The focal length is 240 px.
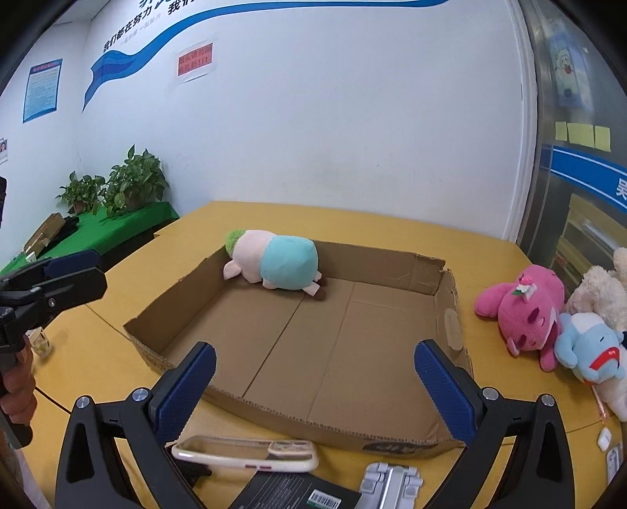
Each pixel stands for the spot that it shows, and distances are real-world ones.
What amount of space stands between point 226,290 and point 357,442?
14.71 inches

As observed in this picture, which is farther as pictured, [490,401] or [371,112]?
[371,112]

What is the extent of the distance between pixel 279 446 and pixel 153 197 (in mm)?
1359

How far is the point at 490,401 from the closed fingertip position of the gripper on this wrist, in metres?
0.094

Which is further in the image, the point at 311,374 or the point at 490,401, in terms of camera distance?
the point at 311,374

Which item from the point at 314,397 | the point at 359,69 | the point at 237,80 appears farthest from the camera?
the point at 237,80

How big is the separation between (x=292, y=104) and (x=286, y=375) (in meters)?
0.880

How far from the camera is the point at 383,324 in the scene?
389mm

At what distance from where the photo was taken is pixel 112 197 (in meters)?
0.872

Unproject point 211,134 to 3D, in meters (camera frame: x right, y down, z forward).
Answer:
(-0.456, -0.613, 0.887)

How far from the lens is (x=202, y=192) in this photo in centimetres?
106.5

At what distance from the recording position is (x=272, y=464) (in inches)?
6.35

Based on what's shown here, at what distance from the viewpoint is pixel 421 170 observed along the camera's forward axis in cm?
74.3

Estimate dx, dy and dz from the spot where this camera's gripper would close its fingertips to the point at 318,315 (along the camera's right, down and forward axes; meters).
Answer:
(0.008, 0.040, 0.280)

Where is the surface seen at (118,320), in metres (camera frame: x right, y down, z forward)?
(-0.409, 0.104, 0.376)

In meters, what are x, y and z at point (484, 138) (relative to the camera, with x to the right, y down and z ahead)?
(0.602, -0.467, 0.591)

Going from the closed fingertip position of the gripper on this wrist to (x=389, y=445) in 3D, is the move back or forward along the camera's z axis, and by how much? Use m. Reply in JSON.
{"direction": "forward", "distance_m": 0.045}

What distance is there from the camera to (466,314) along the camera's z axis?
1.333ft

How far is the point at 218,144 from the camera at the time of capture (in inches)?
35.73

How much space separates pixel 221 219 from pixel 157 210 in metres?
0.577

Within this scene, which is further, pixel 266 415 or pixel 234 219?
pixel 234 219

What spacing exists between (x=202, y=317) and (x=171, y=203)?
1076 millimetres

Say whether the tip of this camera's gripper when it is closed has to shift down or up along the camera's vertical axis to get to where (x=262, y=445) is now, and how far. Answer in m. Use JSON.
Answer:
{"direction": "down", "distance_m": 0.167}

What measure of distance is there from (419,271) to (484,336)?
18.5 centimetres

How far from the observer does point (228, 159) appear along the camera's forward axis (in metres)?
0.937

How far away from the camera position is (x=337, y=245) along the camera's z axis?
1.555 feet

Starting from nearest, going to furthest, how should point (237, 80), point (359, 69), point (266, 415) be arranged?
point (266, 415), point (359, 69), point (237, 80)
